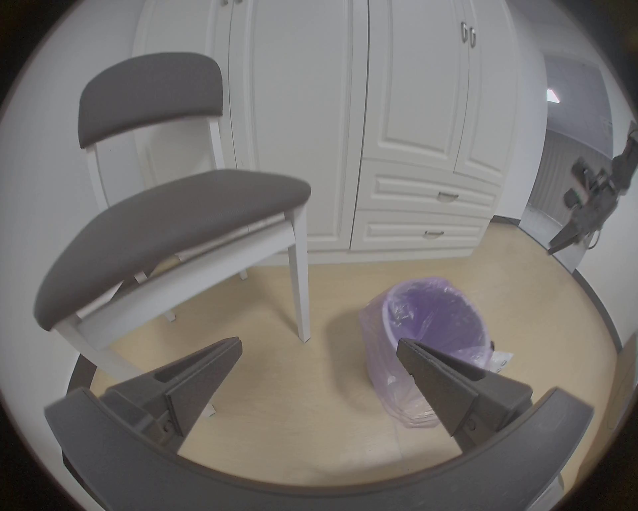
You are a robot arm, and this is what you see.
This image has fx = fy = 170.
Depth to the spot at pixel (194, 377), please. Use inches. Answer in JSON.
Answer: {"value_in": 1.9}
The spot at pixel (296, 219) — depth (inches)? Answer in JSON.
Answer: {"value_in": 9.9}
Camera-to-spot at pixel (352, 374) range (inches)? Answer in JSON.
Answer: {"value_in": 15.8}
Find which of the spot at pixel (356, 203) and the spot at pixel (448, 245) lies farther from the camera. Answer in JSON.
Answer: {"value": "spot at pixel (448, 245)"}
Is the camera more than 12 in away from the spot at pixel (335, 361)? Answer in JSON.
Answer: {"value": true}
